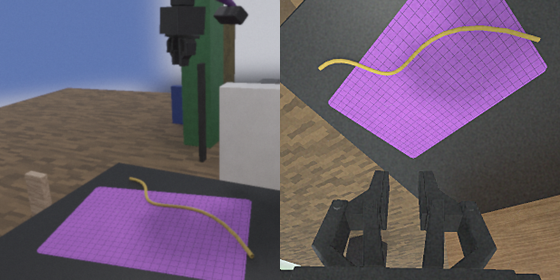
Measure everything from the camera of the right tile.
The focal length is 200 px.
**What's the distance from my viewpoint to the spot at (309, 73)?**
It's about 355 millimetres away.

**closer one? the spot at (347, 44) / the spot at (498, 78)**
The spot at (347, 44), by the look of it.

**Where along the depth axis is the spot at (530, 34), counting from the camera?**
Looks like 334 millimetres.

**The spot at (407, 158) is how far from the camera?**
535 millimetres, roughly.

**Estimate the distance that separates the spot at (347, 44) and the spot at (498, 78).**
Looks like 282 millimetres.

**Find the depth of the spot at (389, 51).**
336 millimetres, roughly.

**Estimate depth: the spot at (399, 77).**
That's 371 millimetres.

